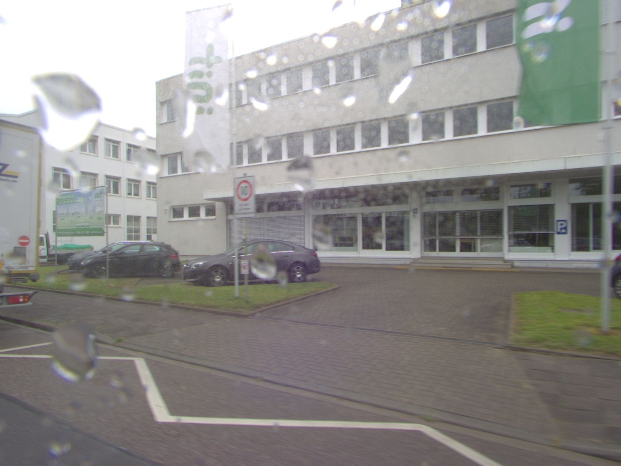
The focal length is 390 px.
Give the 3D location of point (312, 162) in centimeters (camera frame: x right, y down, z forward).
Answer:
(9, -378, 2203)

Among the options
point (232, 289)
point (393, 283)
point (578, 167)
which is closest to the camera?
point (232, 289)

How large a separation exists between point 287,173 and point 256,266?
10896 millimetres

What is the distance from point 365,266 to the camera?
63.6 ft

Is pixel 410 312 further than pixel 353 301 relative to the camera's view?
No

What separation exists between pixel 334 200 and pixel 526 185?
35.9 ft

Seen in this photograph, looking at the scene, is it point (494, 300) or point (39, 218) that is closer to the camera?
point (39, 218)

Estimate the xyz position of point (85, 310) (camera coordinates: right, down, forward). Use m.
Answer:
(-5.03, 1.66, 8.54)

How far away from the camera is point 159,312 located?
26.9 feet

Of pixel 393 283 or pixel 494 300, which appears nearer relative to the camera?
pixel 494 300

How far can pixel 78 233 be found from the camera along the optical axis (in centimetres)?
1341

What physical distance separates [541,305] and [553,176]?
9.75 meters

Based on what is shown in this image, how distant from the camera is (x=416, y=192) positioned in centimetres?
1958

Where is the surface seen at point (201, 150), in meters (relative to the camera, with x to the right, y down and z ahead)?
(-2.63, -1.90, 9.37)

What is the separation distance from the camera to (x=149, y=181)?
141 ft

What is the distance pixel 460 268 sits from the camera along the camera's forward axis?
58.0 feet

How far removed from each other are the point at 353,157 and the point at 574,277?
11.1 metres

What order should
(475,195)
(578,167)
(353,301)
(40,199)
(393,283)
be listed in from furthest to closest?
(475,195)
(578,167)
(393,283)
(353,301)
(40,199)

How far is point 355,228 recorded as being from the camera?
858 inches

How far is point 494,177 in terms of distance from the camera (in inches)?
636

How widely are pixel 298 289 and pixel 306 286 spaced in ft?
2.57

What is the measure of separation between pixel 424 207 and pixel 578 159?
21.9 feet

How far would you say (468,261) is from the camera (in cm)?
1780
